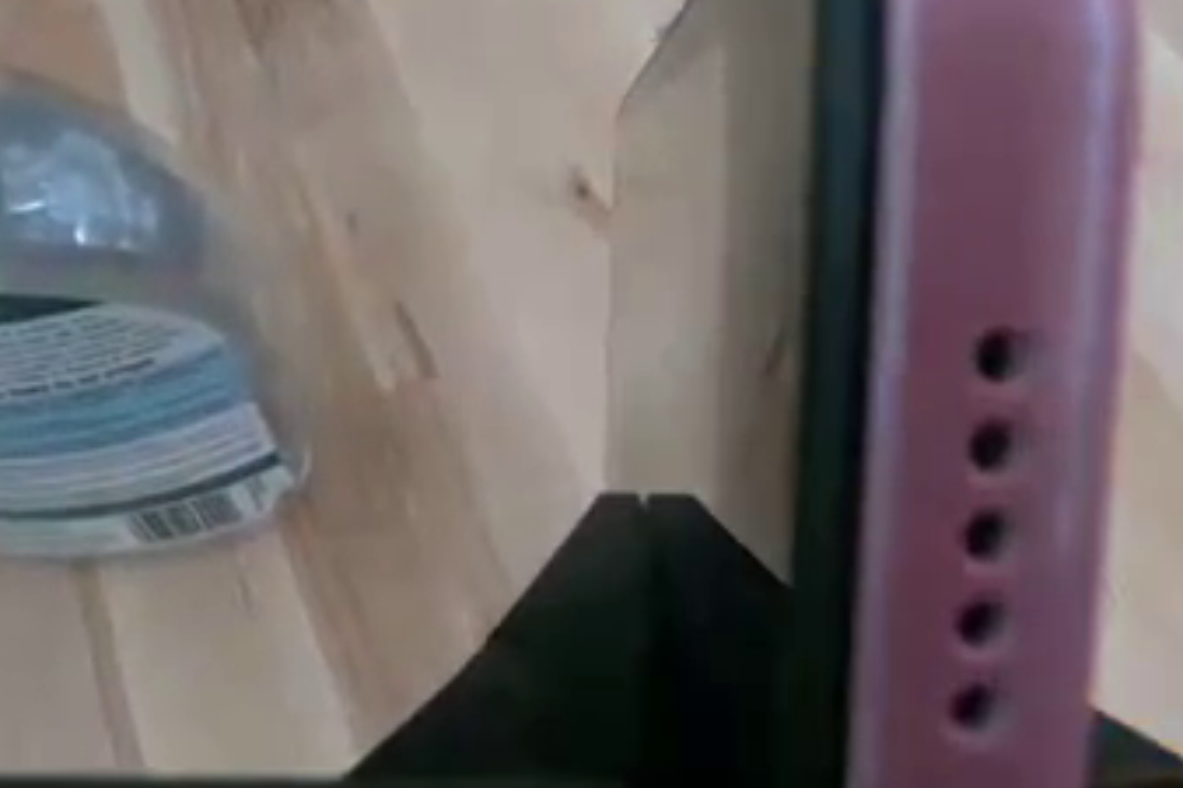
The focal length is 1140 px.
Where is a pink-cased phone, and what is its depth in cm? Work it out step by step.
Position in the image: (1009, 47)
Edges: (869, 376), (1114, 379)
Span in the image = sqrt((1114 - 869)^2 + (379 - 376)^2) = 245 px
Physical span ≈ 1.0 cm
Distance from the camera = focal length * physical span / span in the image = 1140 * 1.0 / 245 = 4.7 cm
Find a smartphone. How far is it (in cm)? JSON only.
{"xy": [876, 120], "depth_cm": 4.7}
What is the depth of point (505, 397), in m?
0.333
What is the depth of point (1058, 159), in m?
0.046
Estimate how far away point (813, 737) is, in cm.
5.1
